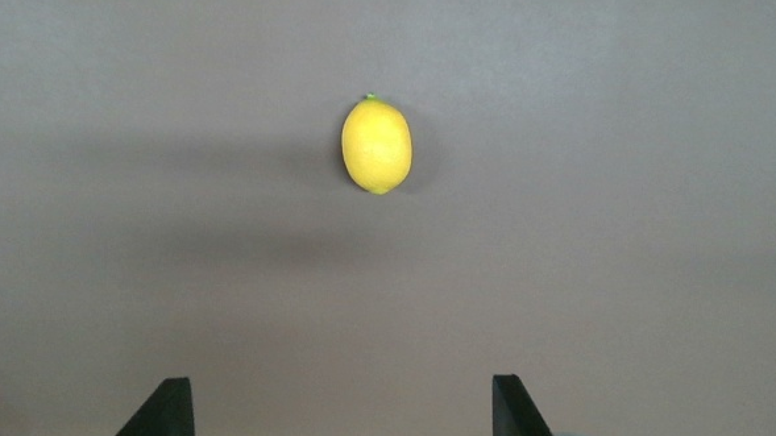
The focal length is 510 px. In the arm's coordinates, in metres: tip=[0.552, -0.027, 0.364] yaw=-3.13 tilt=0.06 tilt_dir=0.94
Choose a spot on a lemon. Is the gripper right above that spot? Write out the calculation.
Lemon: at (376, 132)
Spot straight below the gripper: (377, 195)
Error right in the image ≈ 0.002 m
Error up in the image ≈ 0.067 m
Image right, in the arm's axes = (cos(yaw), sin(yaw)) = (cos(-3.13), sin(-3.13)) = (-1.000, -0.012)
Image up, in the arm's axes = (-sin(yaw), cos(yaw)) = (0.012, -1.000)
Move = error right * image right + error up * image up = 0.002 * (-1.000, -0.012) + 0.067 * (0.012, -1.000) = (-0.001, -0.067) m
New position = tip + move = (0.552, -0.027) + (-0.001, -0.067) = (0.551, -0.094) m
Distance to move = sqrt((-0.001)^2 + (-0.067)^2) = 0.067 m
Lined up (within 0.02 m)? 0.067 >= 0.02, so no
